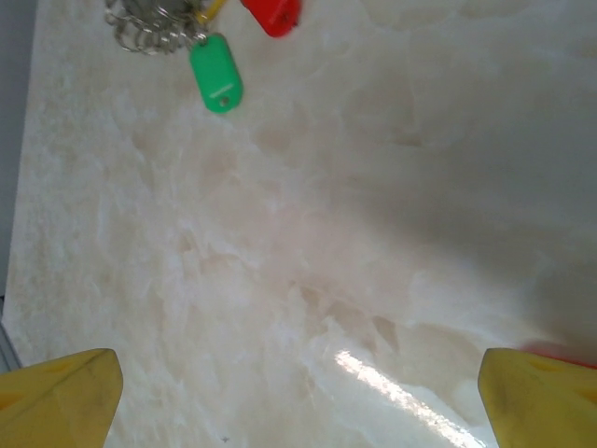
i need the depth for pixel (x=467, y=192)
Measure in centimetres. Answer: It's roughly 11.9 centimetres from the lens.
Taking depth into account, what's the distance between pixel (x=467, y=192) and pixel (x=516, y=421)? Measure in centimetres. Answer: About 6.7 centimetres, straight-line.
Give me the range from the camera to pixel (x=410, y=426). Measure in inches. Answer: I'd estimate 5.2 inches.
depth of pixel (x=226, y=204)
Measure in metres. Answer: Close to 0.197 metres.
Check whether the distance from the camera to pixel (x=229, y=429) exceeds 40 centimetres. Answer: no
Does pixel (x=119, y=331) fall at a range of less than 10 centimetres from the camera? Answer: no
